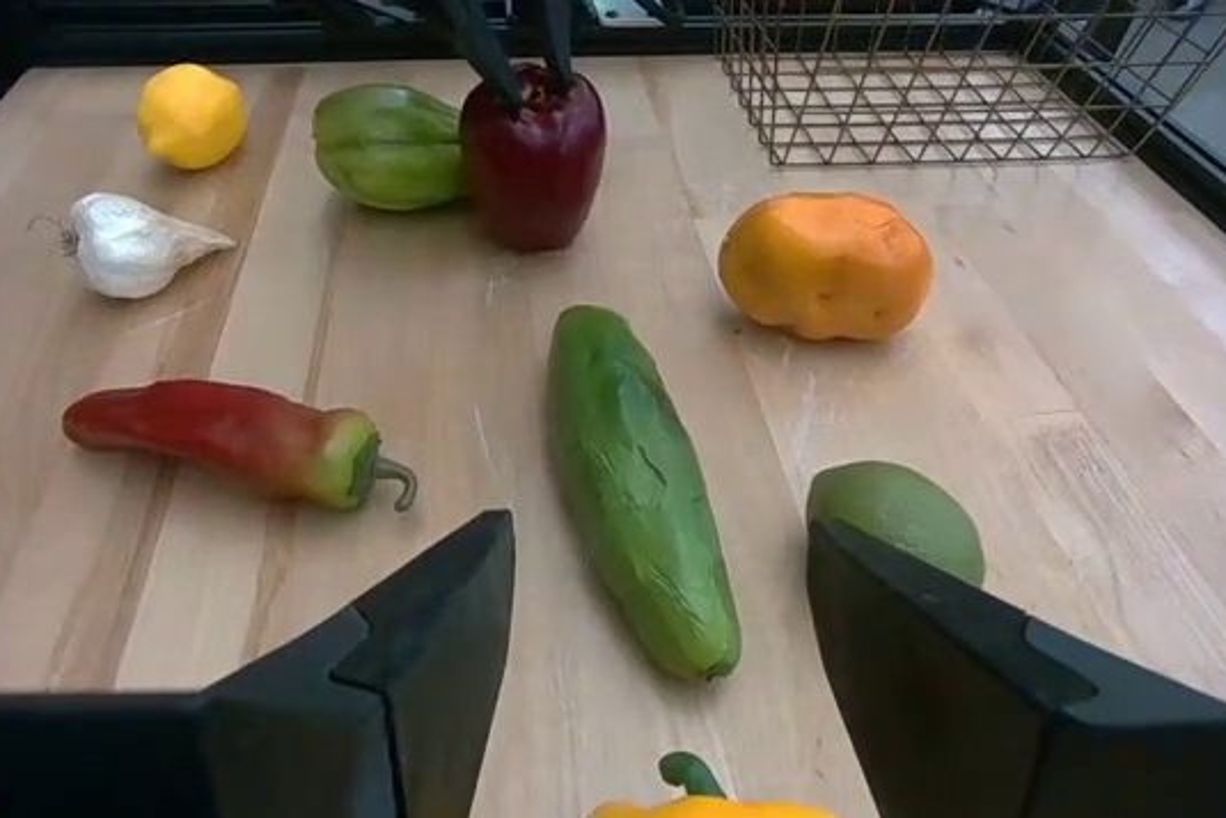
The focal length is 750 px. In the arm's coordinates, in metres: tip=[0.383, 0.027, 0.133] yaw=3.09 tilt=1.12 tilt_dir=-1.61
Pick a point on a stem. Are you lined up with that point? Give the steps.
Stem: at (684, 771)
Where the gripper would land if lowered straight down: (653, 785)
Gap right in the picture ≈ 0.008 m
Gap up in the picture ≈ 0.002 m
Picture right, in the arm's axes = (cos(yaw), sin(yaw)) = (cos(3.09), sin(3.09)) = (-0.999, 0.052)
Picture up, in the arm's axes = (-sin(yaw), cos(yaw)) = (-0.052, -0.999)
Move = gap right × picture right + gap up × picture up = 0.008 × (-0.999, 0.052) + 0.002 × (-0.052, -0.999) = (-0.008, -0.002) m
New position = tip + move = (0.383, 0.027) + (-0.008, -0.002) = (0.375, 0.025) m
Length of the move = √((-0.008)² + (-0.002)²) = 0.008 m
Lined up (within 0.02 m)? 0.008 < 0.02, so yes
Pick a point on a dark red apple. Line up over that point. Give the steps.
Dark red apple: at (532, 145)
Where the gripper would land if lowered straight down: (653, 785)
Gap right in the picture ≈ -0.044 m
Gap up in the picture ≈ 0.251 m
Picture right, in the arm's axes = (cos(yaw), sin(yaw)) = (cos(3.09), sin(3.09)) = (-0.999, 0.052)
Picture up, in the arm's axes = (-sin(yaw), cos(yaw)) = (-0.052, -0.999)
Move = gap right × picture right + gap up × picture up = -0.044 × (-0.999, 0.052) + 0.251 × (-0.052, -0.999) = (0.031, -0.253) m
New position = tip + move = (0.383, 0.027) + (0.031, -0.253) = (0.414, -0.226) m
Length of the move = √(0.031² + (-0.253)²) = 0.255 m
Lined up to begin with (within 0.02 m)? 0.255 ≥ 0.02, so no
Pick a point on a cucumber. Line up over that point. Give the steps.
Cucumber: at (629, 473)
Where the gripper would land if lowered straight down: (653, 785)
Gap right in the picture ≈ -0.005 m
Gap up in the picture ≈ 0.094 m
Picture right, in the arm's axes = (cos(yaw), sin(yaw)) = (cos(3.09), sin(3.09)) = (-0.999, 0.052)
Picture up, in the arm's axes = (-sin(yaw), cos(yaw)) = (-0.052, -0.999)
Move = gap right × picture right + gap up × picture up = -0.005 × (-0.999, 0.052) + 0.094 × (-0.052, -0.999) = (0.000, -0.094) m
New position = tip + move = (0.383, 0.027) + (0.000, -0.094) = (0.383, -0.067) m
Length of the move = √(0.000² + (-0.094)²) = 0.094 m
Lined up to begin with (within 0.02 m)? 0.094 ≥ 0.02, so no
